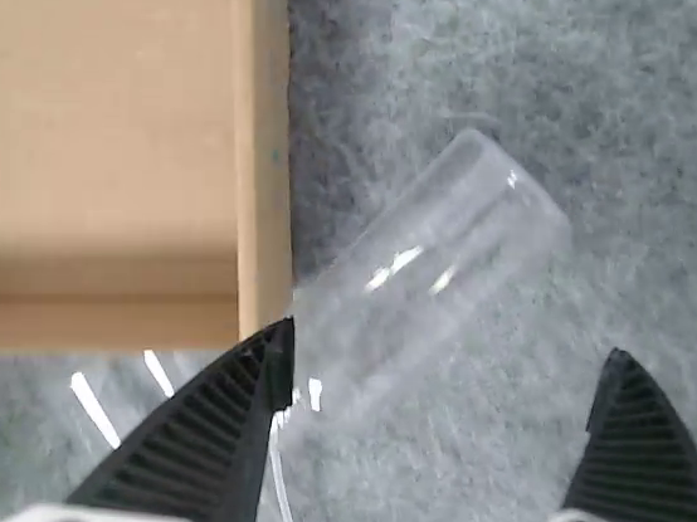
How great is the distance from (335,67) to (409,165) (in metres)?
0.039

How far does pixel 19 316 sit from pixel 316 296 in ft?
0.301

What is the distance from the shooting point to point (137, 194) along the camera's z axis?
0.626 ft

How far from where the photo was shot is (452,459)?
198 mm

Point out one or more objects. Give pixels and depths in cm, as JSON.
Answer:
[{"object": "cardboard box", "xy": [93, 137], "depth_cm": 18.9}]

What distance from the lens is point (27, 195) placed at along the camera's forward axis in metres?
0.193

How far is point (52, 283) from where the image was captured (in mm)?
196

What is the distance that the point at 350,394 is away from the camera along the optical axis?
0.196m

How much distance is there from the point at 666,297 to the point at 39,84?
21.7 centimetres

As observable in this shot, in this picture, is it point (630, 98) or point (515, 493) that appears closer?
point (630, 98)

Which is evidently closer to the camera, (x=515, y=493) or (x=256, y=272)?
(x=256, y=272)

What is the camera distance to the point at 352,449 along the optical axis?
0.199 meters

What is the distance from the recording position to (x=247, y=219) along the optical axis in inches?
5.16

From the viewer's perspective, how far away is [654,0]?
0.563 ft

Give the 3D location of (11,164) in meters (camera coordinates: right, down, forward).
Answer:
(-0.113, -0.032, 0.192)

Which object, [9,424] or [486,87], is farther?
[9,424]

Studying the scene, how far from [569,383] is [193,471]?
14.1 centimetres

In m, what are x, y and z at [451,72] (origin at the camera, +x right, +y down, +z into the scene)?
(0.032, -0.060, 0.178)
